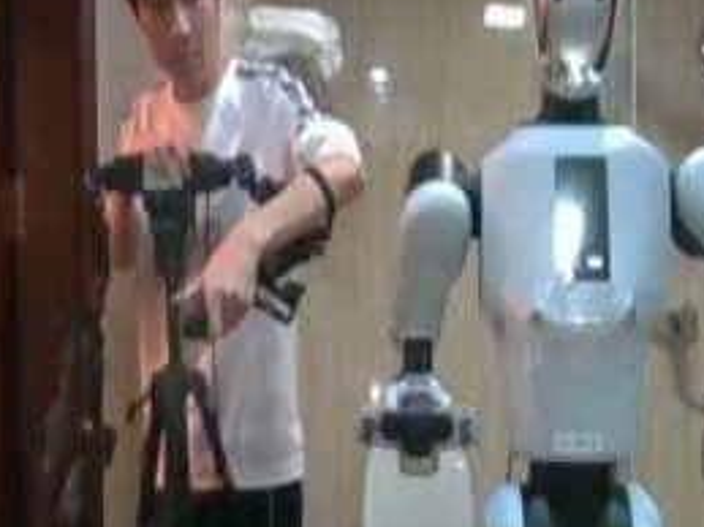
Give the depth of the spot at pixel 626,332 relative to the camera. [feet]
3.7
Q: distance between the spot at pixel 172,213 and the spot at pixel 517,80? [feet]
4.8
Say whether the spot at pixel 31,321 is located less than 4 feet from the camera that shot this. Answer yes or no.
No
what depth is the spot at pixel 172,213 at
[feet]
4.9
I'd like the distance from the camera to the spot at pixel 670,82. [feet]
8.7
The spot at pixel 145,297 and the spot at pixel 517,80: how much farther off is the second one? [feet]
3.7
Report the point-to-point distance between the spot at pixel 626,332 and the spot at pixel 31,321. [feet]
4.2
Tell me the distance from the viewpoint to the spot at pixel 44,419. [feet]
6.0
